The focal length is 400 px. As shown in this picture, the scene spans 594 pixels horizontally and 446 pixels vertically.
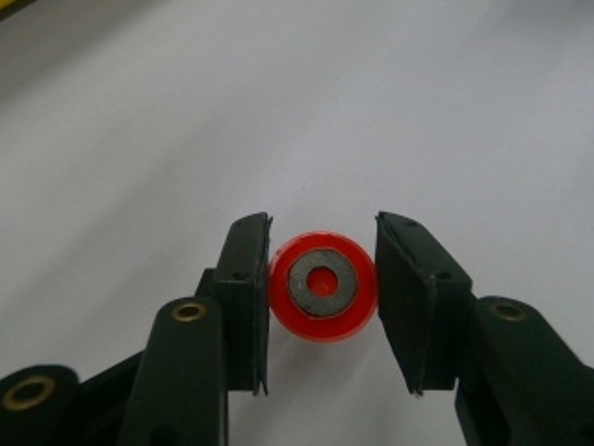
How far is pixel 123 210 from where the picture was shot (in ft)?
0.478

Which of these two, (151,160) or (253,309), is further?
(151,160)

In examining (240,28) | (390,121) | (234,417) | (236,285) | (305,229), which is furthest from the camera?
(240,28)

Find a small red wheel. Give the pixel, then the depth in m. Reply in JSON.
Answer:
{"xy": [320, 285], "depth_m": 0.090}

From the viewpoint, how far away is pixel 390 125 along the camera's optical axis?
6.90 inches

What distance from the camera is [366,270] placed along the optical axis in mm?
91

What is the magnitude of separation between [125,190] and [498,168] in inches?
5.89

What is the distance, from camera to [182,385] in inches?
2.09

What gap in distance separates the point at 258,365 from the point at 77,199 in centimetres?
10.7

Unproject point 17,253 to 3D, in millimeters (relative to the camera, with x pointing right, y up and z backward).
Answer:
(-97, -11, -135)

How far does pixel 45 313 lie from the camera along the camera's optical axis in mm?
126

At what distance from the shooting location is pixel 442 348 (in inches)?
2.79

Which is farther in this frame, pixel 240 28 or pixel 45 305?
pixel 240 28

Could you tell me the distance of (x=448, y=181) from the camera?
0.164 metres

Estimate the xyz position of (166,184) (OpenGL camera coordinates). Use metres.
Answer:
(-0.050, 0.015, -0.152)

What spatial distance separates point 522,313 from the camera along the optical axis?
0.223ft

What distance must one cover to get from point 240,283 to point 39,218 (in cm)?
10.8

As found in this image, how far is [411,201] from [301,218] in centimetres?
4.4
